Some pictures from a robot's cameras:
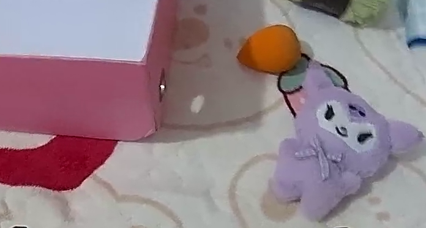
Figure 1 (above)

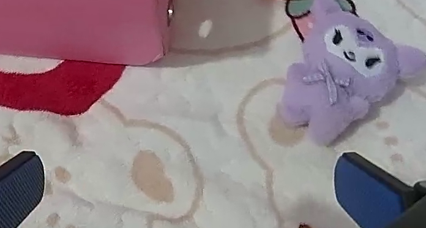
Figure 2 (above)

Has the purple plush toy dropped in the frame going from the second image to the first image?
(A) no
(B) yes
B
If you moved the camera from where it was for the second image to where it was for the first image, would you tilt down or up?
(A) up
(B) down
A
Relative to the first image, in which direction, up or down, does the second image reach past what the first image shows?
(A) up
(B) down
B
